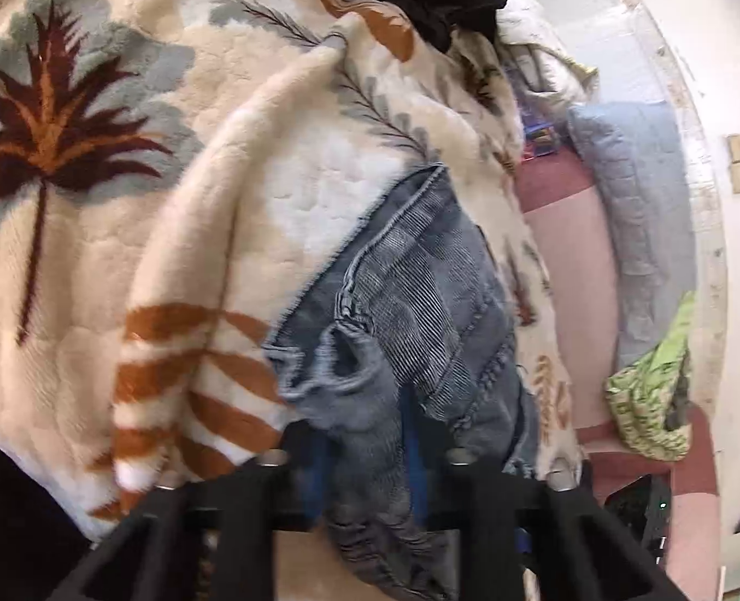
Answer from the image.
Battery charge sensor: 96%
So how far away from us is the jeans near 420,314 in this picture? In camera coordinates, the jeans near 420,314 has a depth of 14.1 centimeters.
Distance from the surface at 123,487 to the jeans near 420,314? Straight-line distance, the jeans near 420,314 to the surface at 123,487: 12.7 centimeters.
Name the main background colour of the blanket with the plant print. Cream or beige
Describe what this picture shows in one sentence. A black gripper is at a piece of grey-blue denim clothing lying on a cream blanket printed with leaves and plants, with other fabrics off to the right.
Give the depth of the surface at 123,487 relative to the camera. The camera sees the surface at 123,487 at a depth of 6.4 centimeters.
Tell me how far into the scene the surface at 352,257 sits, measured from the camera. From where the picture was taken, the surface at 352,257 is about 14.1 centimeters away.
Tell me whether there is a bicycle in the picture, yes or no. No
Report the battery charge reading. 96%
